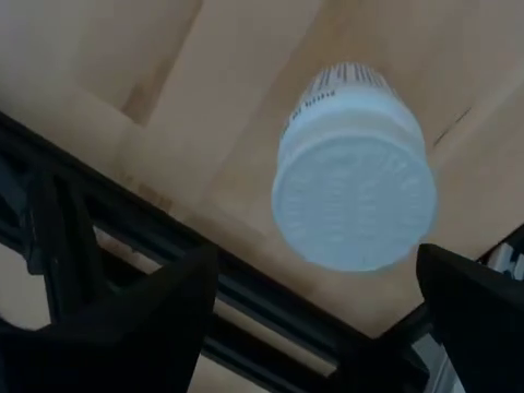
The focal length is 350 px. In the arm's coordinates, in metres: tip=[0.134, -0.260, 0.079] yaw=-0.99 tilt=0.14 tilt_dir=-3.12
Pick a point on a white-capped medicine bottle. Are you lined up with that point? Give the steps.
White-capped medicine bottle: pixel (354, 197)
Spot straight below the gripper: (323, 255)
Offset right in the image ≈ 0.008 m
Offset up in the image ≈ 0.021 m
Image right, in the arm's axes = (cos(yaw), sin(yaw)) = (cos(-0.99), sin(-0.99)) = (0.549, -0.836)
Image up, in the arm's axes = (-sin(yaw), cos(yaw)) = (0.836, 0.549)
Move = offset right × image right + offset up × image up = 0.008 × (0.549, -0.836) + 0.021 × (0.836, 0.549) = (0.022, 0.005) m
Goal = tip + move = (0.134, -0.260) + (0.022, 0.005) = (0.156, -0.255) m
Length of the move = √(0.022² + 0.005²) = 0.023 m
Lined up (within 0.02 m)? 0.023 ≥ 0.02, so no
